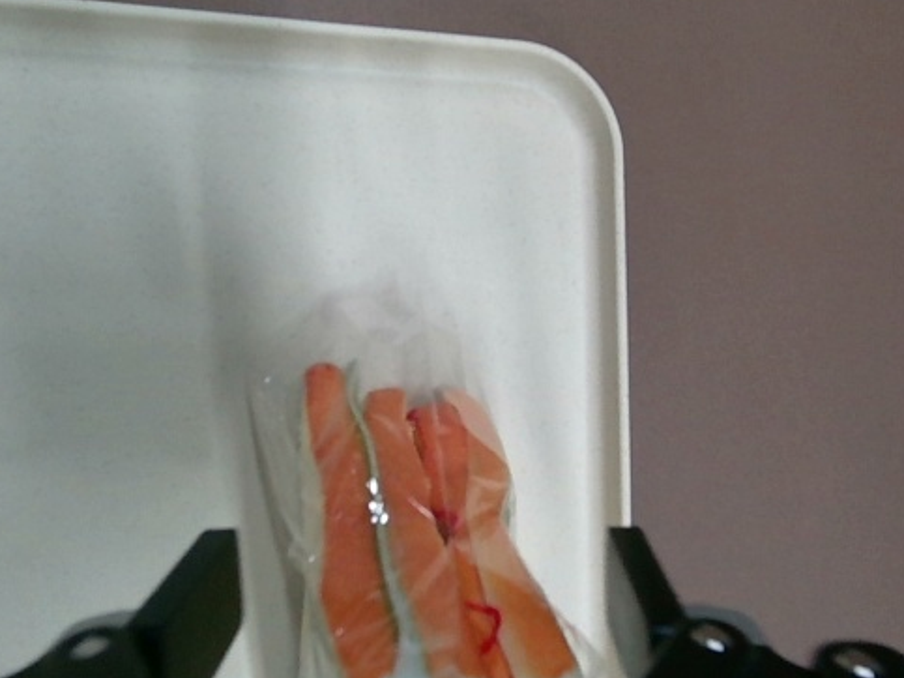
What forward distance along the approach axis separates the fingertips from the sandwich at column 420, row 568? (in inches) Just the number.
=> 0.3
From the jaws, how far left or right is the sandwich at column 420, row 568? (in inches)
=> 0.1 left
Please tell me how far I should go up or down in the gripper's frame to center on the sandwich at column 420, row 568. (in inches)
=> 0.4 down
